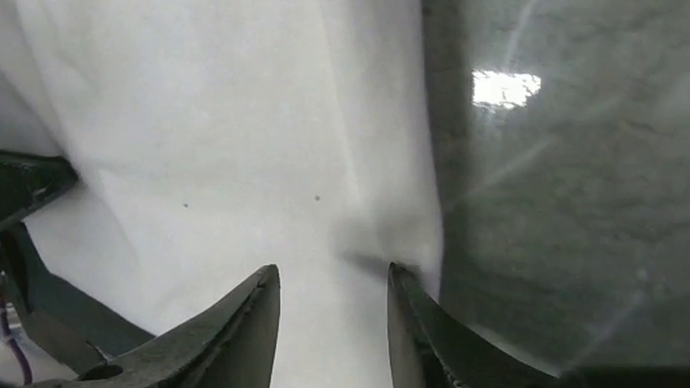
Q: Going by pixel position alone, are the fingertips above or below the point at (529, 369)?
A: above
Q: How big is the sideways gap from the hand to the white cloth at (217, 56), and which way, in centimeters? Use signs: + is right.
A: -3.4
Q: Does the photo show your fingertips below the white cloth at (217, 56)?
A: yes
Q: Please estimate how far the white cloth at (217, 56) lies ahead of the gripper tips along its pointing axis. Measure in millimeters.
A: 53
